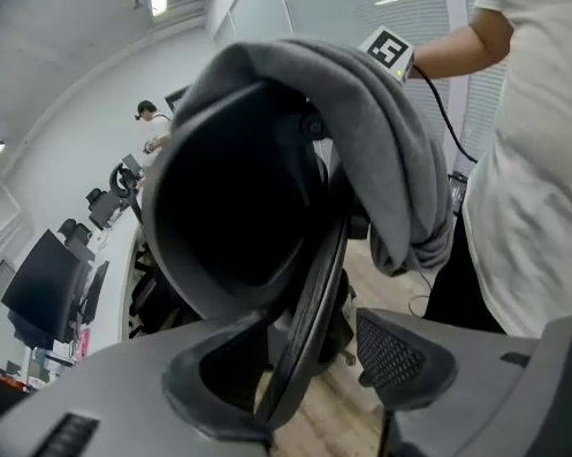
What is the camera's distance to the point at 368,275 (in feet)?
3.955

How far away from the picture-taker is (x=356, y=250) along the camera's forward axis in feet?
4.576

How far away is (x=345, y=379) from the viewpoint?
809 millimetres

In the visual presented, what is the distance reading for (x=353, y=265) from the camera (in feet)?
4.303

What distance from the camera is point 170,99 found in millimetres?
2967

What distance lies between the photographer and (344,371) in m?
0.844
